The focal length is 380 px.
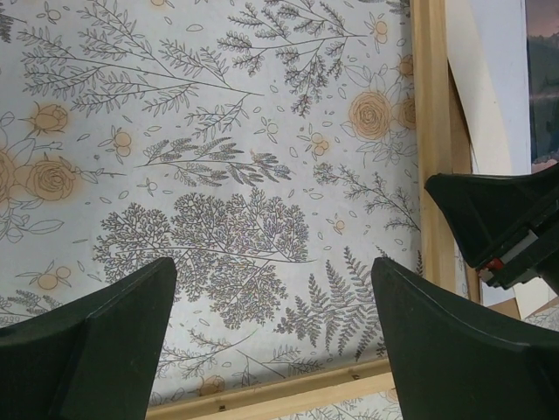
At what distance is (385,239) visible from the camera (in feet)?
1.050

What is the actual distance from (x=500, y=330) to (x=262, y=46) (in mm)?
257

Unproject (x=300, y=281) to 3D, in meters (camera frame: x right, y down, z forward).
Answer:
(0.017, 0.057, 0.300)

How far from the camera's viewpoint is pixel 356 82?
30.3 centimetres

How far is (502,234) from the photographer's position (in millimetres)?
232

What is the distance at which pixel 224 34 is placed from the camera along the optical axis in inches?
10.61

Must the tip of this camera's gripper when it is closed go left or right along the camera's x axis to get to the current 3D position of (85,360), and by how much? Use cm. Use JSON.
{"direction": "left", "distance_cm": 3.9}

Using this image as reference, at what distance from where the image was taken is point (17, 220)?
0.785 feet

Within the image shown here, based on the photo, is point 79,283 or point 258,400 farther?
point 258,400

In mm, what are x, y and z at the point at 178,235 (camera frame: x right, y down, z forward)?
(-72, 19, 270)

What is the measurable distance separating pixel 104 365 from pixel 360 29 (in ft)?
0.980

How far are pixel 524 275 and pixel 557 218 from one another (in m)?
0.038

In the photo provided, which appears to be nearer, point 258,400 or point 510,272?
point 510,272

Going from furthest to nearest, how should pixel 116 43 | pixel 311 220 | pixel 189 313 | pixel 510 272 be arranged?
pixel 311 220, pixel 189 313, pixel 116 43, pixel 510 272

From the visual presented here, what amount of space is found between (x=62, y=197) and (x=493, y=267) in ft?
0.933

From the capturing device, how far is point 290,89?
0.287 metres

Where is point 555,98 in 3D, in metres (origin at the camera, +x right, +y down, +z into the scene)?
(0.270, -0.109, 0.362)

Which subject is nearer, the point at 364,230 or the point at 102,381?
the point at 102,381

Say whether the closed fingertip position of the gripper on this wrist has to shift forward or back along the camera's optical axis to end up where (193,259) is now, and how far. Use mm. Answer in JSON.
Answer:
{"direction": "forward", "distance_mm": 125}

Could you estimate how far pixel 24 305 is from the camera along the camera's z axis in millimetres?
244

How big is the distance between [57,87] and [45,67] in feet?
0.043

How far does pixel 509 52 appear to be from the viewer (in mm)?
342

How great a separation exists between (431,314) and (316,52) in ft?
0.812

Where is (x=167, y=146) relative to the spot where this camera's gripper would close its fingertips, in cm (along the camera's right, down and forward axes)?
(-7.7, -6.5, 11.4)

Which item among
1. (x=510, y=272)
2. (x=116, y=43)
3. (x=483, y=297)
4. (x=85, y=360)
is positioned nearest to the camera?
(x=85, y=360)

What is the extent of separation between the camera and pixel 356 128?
1.002 feet

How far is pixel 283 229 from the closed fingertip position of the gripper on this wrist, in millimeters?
144
